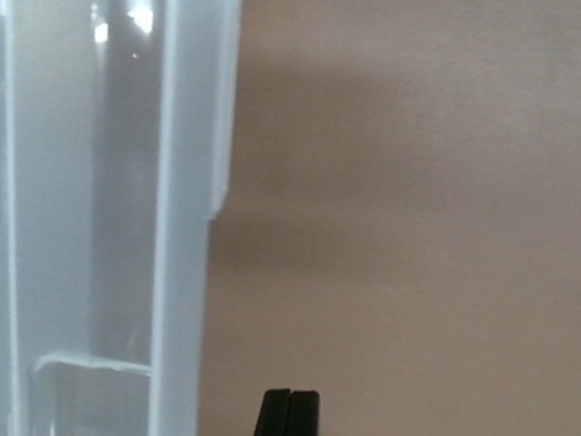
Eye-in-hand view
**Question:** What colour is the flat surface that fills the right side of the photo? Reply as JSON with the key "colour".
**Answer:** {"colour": "brown"}

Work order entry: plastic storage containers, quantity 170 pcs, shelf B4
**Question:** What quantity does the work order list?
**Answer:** 170 pcs

**Question:** Which is closer to the camera if you compare the surface at [519, 208] and the spot at [184, 152]?
**Answer:** the spot at [184, 152]

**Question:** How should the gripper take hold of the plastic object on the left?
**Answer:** Grip it gently by its raised edge so the plastic doesn't bend or slip.

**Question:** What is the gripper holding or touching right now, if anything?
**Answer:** Nothing

